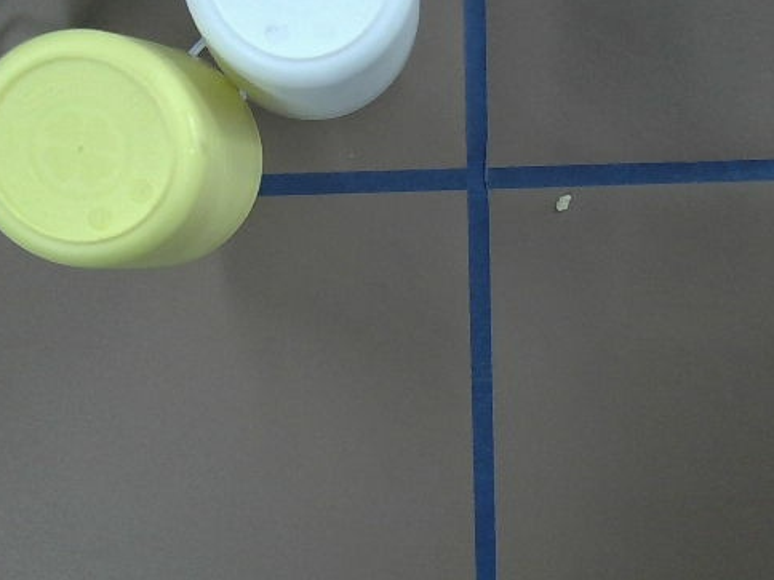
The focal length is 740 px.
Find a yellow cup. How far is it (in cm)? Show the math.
Position in the image: (114, 149)
Edges: (112, 34), (112, 267)
Span in pixels = 267 - 34 = 233 px
True span ≈ 5.6 cm
Distance = focal length × true span / span in pixels = 740 × 5.6 / 233 = 17.8 cm
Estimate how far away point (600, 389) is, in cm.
35.0
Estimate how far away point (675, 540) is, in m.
0.357
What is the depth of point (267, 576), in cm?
35.1
